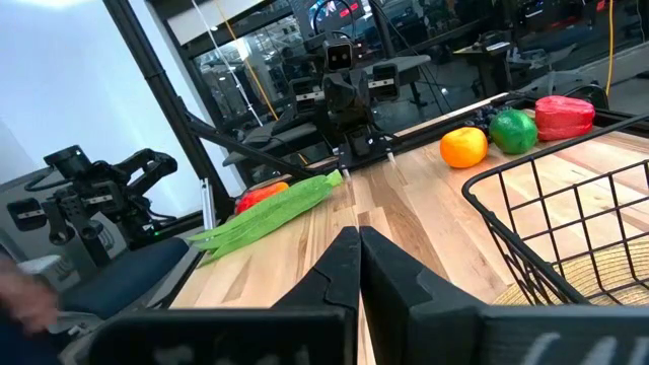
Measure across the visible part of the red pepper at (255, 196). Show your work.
Real size ~ 11.0 cm
Edges: (236, 207), (283, 182)
Size in the image = sqrt((283 - 236)**2 + (207 - 182)**2) = 53 px
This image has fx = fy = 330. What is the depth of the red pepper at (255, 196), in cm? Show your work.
Distance = focal length * real size / size in the image = 330 * 11.0 / 53 = 68.5 cm
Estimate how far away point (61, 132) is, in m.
2.56
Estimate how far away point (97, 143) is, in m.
2.68
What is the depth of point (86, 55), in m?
2.56
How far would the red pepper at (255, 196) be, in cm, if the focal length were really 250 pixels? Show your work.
Distance = focal length * real size / size in the image = 250 * 11.0 / 53 = 51.9 cm
